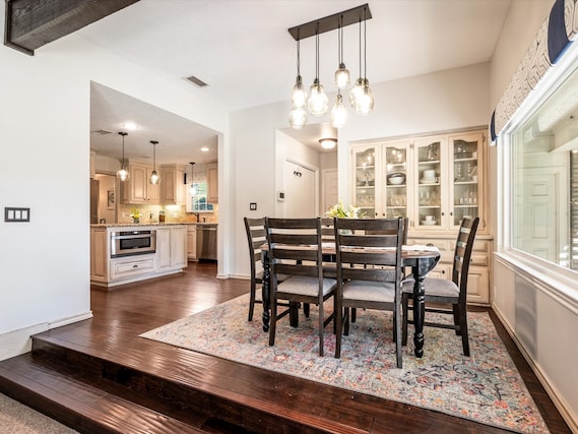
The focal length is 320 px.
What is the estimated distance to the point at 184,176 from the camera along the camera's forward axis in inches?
312

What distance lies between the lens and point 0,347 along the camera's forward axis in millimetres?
2343

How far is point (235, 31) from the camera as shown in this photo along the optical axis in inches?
116

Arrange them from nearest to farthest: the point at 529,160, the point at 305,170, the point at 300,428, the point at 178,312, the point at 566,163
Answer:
the point at 300,428 < the point at 566,163 < the point at 529,160 < the point at 178,312 < the point at 305,170

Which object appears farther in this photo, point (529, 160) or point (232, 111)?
point (232, 111)

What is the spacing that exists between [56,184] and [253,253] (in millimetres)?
1796

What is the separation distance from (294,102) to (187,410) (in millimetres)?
2355

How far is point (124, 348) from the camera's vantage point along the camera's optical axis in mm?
2295

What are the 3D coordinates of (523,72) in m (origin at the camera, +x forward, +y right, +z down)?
(2.01, 1.50, -0.92)

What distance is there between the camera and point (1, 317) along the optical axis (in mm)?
2350

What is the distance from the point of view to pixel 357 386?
1.76 metres

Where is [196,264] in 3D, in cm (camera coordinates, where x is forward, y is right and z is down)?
(685, -201, 104)

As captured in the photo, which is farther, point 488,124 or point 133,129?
point 133,129

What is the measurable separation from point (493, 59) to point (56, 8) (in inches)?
157

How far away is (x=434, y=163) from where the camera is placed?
3.92 m

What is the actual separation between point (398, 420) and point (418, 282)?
90 centimetres

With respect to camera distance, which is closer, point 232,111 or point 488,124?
point 488,124

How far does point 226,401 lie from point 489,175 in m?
3.53

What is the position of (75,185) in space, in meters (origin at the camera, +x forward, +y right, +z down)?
(2.88, -1.95, -0.29)

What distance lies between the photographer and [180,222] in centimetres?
810

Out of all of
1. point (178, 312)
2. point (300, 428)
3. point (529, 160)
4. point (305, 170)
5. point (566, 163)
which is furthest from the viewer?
point (305, 170)

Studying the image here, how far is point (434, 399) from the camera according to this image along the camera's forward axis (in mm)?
1630

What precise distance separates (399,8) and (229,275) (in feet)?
13.2
